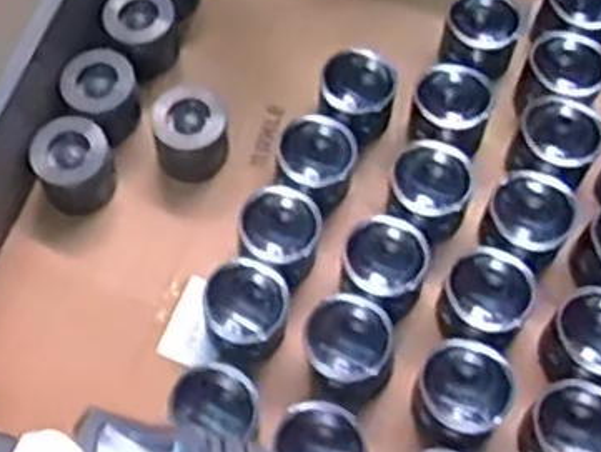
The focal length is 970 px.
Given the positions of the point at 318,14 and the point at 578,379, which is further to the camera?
the point at 318,14

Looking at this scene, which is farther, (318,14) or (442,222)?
(318,14)

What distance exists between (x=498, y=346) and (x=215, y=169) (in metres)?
0.354

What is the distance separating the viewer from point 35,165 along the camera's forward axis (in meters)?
1.012

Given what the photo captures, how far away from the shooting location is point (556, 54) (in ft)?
3.601

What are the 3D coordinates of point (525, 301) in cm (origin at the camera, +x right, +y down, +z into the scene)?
(21.5, 7.0, 98.5)

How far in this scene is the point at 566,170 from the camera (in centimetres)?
102.1

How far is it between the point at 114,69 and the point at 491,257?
1.507 ft

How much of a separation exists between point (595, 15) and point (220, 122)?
456mm

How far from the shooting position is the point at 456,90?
1.071 m

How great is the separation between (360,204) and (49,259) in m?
0.350

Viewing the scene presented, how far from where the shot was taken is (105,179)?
1.050 m

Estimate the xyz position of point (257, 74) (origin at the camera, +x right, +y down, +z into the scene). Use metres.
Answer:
(-0.053, -0.183, 1.158)

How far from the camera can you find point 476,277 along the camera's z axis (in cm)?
98.9

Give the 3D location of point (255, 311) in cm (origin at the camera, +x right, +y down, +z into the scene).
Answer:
(-4.7, 8.5, 99.8)

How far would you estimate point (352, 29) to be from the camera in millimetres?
1148

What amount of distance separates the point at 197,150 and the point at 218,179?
6.6 centimetres

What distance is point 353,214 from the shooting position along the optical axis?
1.094 m

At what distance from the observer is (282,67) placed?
1155mm

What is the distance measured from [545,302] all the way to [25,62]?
585 millimetres
